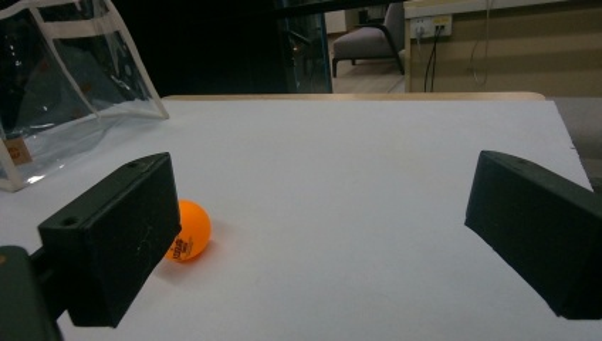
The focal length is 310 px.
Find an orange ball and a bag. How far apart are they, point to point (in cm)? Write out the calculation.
Orange ball: pixel (190, 242), depth ≈ 19.3 cm
Bag: pixel (75, 83), depth ≈ 47.3 cm
Difference across the image ≈ 33.2 cm
Depth difference = 47.3 - 19.3 = 28.0 cm
Distance = √(difference across the image² + depth difference²) = √(33.2² + 28.0²) = 43.4 cm
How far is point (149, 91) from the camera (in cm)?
50.7
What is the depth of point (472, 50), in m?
1.208
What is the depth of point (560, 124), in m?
0.297
